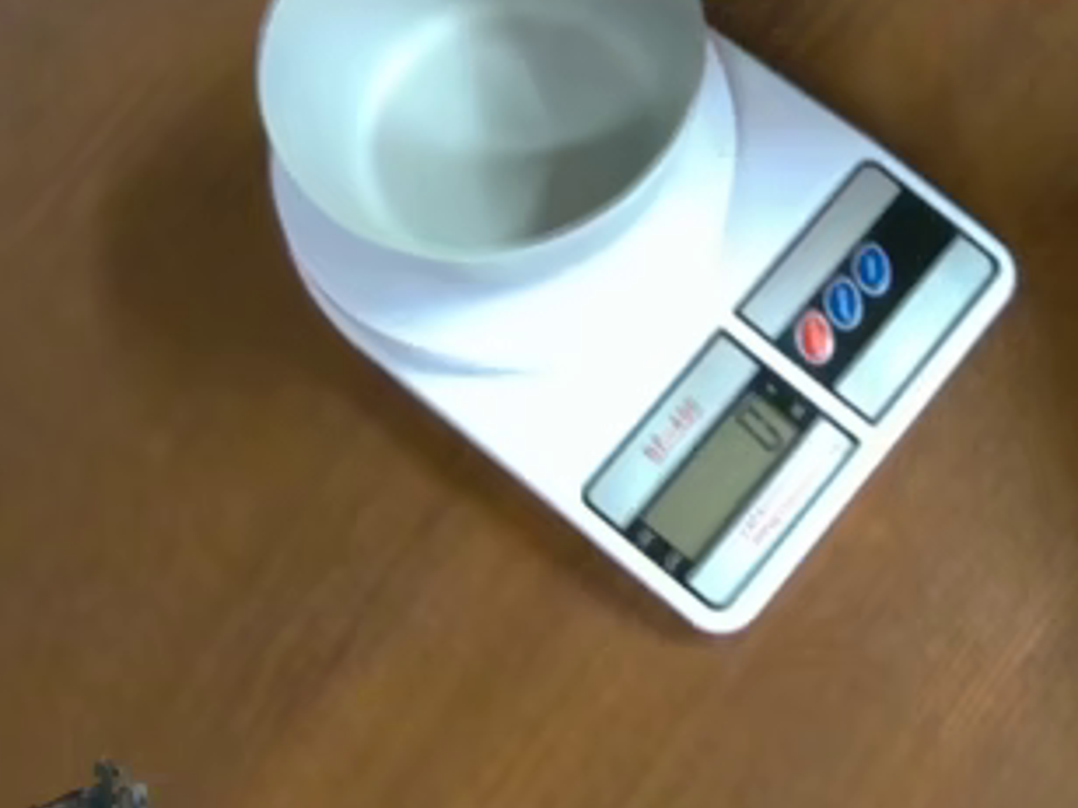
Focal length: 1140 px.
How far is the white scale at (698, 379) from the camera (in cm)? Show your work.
Physical span ≈ 15.1 cm
Opposite edges: (476, 440), (772, 72)
Span in pixels = √((772 − 476)² + (440 − 72)²) = 472 px
Distance = focal length × physical span ÷ span in pixels = 1140 × 15.1 ÷ 472 = 36.5 cm
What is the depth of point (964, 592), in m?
0.35
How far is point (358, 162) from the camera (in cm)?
33.8
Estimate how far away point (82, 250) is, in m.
0.39
